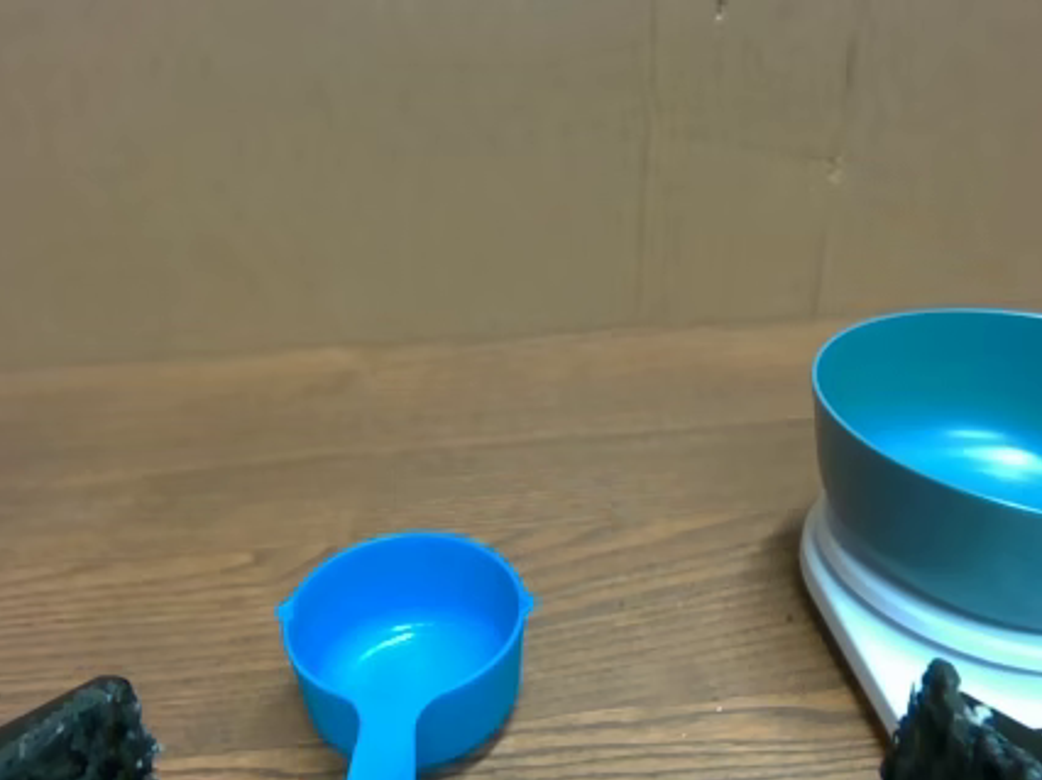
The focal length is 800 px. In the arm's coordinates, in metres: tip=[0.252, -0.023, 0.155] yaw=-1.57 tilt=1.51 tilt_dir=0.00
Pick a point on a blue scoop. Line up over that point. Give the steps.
Blue scoop: pixel (404, 614)
Spot straight below the gripper: below the picture
Offset right in the picture ≈ -0.055 m
Offset up in the picture ≈ 0.185 m
Picture right, in the arm's axes = (cos(yaw), sin(yaw)) = (cos(-1.57), sin(-1.57)) = (0.001, -1.000)
Picture up, in the arm's axes = (-sin(yaw), cos(yaw)) = (1.000, 0.001)
Move = offset right · picture right + offset up · picture up = -0.055 · (0.001, -1.000) + 0.185 · (1.000, 0.001) = (0.185, 0.055) m
Target = tip + move = (0.252, -0.023) + (0.185, 0.055) = (0.437, 0.032) m
Distance to move = √(0.185² + 0.055²) = 0.193 m
Lined up already (within 0.02 m)? 0.193 ≥ 0.02, so no
